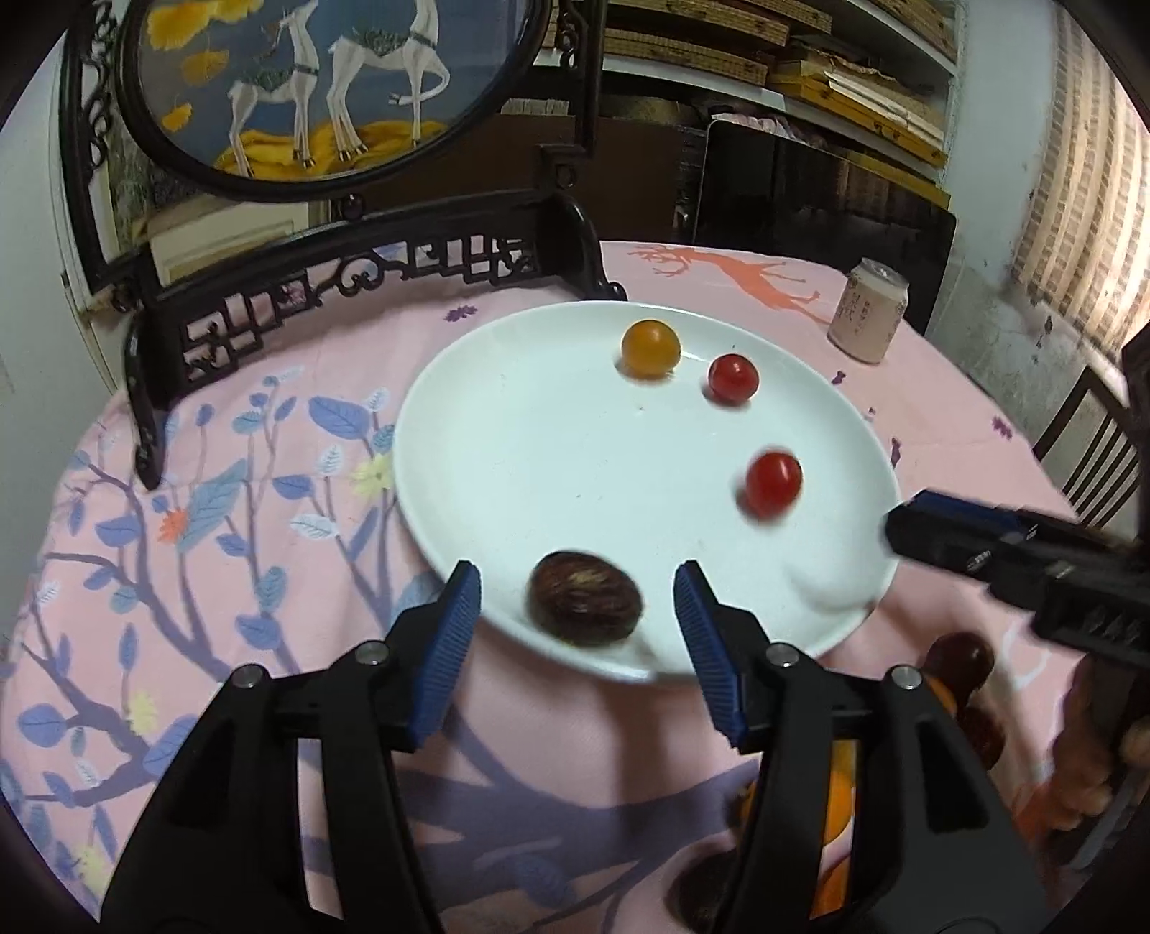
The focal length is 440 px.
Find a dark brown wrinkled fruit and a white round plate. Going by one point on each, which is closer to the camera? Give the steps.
Dark brown wrinkled fruit: pixel (584, 606), depth ~ 13.5 cm
White round plate: pixel (502, 446), depth ~ 22.4 cm
Compare the depths: 13.5 < 22.4
Answer: dark brown wrinkled fruit
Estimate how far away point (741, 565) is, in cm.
18.4
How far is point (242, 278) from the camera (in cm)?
21.8
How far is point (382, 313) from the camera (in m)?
0.32
